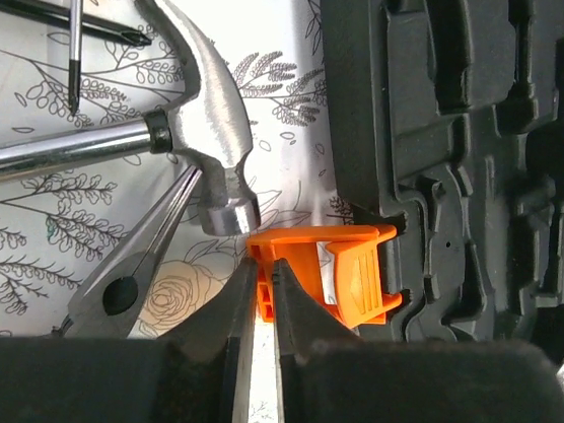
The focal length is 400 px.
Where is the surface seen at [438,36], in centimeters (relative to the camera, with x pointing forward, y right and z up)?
(13.6, 5.3, 6.0)

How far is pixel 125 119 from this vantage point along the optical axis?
4.67 inches

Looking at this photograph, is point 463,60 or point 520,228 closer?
point 463,60

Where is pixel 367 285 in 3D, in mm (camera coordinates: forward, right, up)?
(138, 30, -26)

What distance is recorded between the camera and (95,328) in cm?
11.1

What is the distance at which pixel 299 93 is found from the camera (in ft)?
0.484

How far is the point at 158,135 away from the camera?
0.111 metres

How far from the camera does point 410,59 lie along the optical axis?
0.129 meters

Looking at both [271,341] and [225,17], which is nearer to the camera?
[225,17]

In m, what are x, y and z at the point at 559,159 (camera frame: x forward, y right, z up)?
(0.195, 0.136, 0.025)

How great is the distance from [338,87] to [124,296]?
98 millimetres

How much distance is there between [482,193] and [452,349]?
0.163 metres

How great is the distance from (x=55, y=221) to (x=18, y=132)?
2.7 cm

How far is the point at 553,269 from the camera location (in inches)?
8.35

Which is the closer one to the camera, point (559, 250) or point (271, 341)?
point (271, 341)

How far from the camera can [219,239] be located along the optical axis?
0.467 ft

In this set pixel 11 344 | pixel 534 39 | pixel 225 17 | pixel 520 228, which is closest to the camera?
pixel 11 344

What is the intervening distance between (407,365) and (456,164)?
137mm

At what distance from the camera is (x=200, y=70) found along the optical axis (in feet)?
0.362

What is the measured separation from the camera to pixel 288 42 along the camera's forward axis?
0.141m

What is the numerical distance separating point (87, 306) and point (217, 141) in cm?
6.0

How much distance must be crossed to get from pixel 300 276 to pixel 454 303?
75mm

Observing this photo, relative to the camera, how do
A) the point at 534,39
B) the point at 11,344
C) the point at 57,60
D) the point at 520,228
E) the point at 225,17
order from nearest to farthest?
the point at 11,344 → the point at 57,60 → the point at 225,17 → the point at 534,39 → the point at 520,228
